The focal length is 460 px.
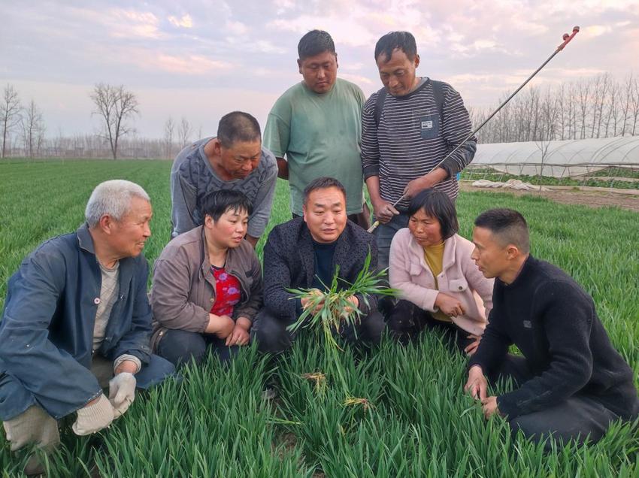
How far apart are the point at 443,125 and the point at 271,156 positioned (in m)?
1.18

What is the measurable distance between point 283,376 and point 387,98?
200 cm

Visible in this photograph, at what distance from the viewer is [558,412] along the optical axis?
1732 millimetres

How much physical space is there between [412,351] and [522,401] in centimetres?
63

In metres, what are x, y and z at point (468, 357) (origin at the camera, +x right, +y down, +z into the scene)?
(0.78, 0.62, 2.39)

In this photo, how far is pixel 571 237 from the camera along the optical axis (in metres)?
6.35

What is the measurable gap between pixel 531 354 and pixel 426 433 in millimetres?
598

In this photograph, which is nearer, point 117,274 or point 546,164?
point 117,274

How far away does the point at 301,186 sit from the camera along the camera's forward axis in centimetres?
343

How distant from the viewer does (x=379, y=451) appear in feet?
5.22

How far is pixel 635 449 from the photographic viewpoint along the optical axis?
167 centimetres

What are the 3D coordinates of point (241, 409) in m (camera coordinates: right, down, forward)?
(-0.31, 0.68, 1.81)

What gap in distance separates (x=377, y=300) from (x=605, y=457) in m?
1.25

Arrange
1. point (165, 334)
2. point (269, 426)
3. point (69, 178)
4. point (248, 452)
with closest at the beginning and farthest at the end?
1. point (248, 452)
2. point (269, 426)
3. point (165, 334)
4. point (69, 178)

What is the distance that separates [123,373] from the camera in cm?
188

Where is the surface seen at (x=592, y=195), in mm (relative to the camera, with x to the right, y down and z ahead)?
(10189, -1612, 17047)

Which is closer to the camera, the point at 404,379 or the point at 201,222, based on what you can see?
the point at 404,379

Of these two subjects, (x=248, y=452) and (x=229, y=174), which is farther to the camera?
(x=229, y=174)

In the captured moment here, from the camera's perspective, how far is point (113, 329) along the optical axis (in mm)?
2053

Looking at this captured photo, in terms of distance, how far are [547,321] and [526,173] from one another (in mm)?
26434

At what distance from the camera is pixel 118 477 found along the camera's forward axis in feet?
4.82

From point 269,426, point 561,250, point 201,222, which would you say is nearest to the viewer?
point 269,426

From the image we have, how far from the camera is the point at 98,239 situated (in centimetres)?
190
